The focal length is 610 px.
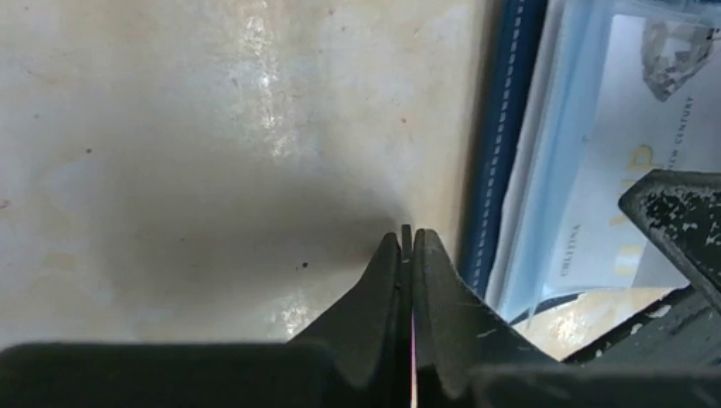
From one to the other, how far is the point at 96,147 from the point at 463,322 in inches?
2.69

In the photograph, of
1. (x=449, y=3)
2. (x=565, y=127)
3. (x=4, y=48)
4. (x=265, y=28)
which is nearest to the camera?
(x=4, y=48)

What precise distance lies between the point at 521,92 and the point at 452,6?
30mm

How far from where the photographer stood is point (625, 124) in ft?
0.548

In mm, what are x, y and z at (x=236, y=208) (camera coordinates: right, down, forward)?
(-25, 1, 126)

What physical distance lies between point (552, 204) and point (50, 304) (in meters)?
0.122

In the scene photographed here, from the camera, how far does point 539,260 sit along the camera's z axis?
175mm

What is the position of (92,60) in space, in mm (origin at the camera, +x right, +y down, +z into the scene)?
(-44, -24, 102)

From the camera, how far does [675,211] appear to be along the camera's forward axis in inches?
5.46

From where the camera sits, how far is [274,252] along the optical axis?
13.5 cm

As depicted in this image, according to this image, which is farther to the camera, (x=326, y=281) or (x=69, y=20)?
(x=326, y=281)

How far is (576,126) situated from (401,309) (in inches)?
3.52

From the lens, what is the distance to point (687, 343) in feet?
0.908

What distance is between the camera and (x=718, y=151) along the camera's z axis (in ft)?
0.596

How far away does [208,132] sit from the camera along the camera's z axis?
117 mm

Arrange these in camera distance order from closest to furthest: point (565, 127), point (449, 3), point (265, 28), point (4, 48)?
point (4, 48) < point (265, 28) < point (449, 3) < point (565, 127)

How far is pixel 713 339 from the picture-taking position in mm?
293

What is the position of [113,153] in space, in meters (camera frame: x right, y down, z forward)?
(-0.043, -0.009, 0.110)

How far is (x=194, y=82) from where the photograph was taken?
0.369ft

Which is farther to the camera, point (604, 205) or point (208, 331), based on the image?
point (604, 205)

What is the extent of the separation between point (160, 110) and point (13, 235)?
1.22 inches

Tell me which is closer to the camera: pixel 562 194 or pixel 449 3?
pixel 449 3

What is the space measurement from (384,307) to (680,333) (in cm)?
22.9
